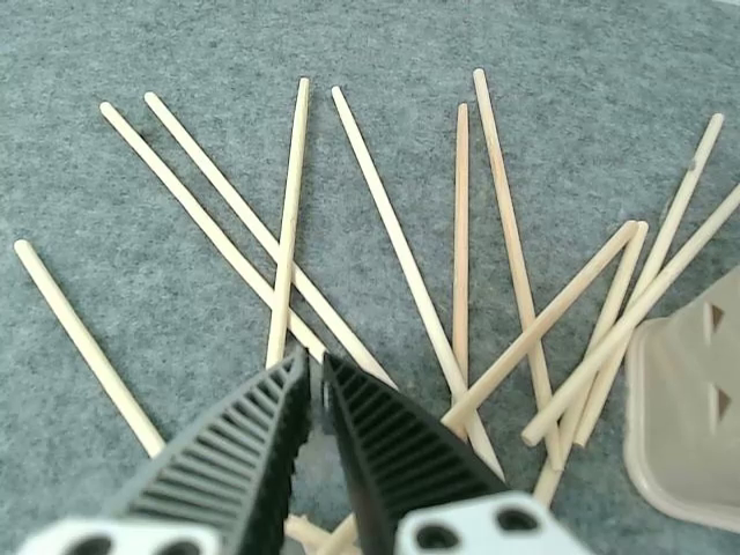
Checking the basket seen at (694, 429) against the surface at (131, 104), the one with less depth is the basket seen at (694, 429).
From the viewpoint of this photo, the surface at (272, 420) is 10.0 centimeters away.
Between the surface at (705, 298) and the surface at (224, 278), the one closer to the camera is the surface at (705, 298).
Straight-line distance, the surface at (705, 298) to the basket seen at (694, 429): 4.1 centimeters.
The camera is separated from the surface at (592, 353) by 19.8 centimeters.
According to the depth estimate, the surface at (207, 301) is 19.9 centimeters from the camera.
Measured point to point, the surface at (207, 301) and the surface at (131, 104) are 11.0 centimeters apart.
